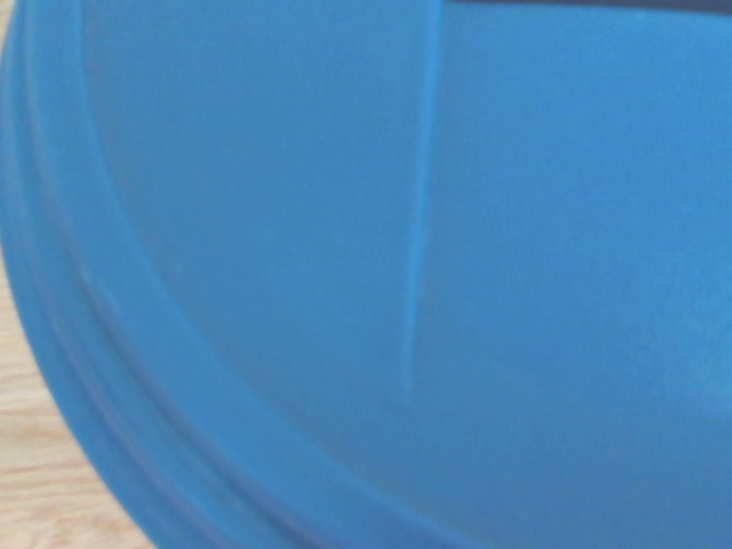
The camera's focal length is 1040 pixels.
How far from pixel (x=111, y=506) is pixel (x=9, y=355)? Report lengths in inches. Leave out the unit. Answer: 2.2
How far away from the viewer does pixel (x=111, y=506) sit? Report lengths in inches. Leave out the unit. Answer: 11.5
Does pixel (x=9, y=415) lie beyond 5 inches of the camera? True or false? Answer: true
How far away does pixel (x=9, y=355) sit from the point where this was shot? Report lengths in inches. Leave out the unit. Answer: 12.1
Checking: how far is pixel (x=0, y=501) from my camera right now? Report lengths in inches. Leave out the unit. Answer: 11.4
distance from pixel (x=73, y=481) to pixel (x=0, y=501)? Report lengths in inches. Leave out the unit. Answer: 0.8
